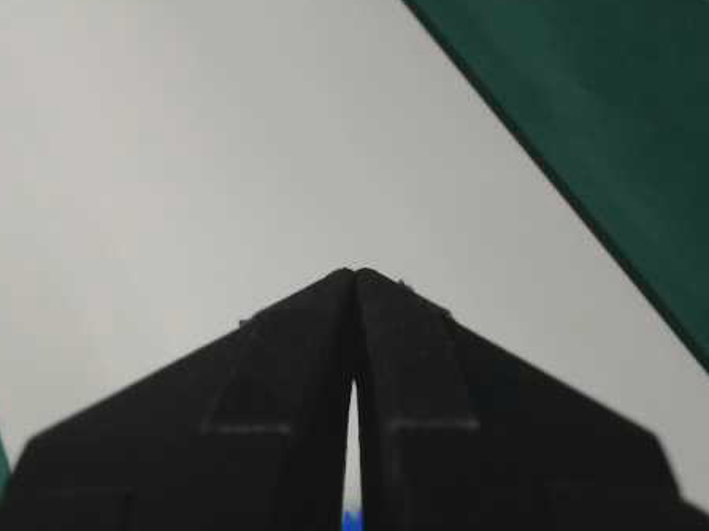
[request] Range to point (568, 265)?
(1) 171 mm
(2) 375 mm
[reply] 2
[request] the depth at the board seen at (176, 133)?
(1) 202 mm
(2) 443 mm
[reply] 2
[request] Would you say point (265, 73) lies more than 860 mm from where the camera is?
(1) No
(2) Yes
[reply] 1
[request] how about point (156, 322), is it farther than 200 mm from the camera
(1) No
(2) Yes
[reply] 2
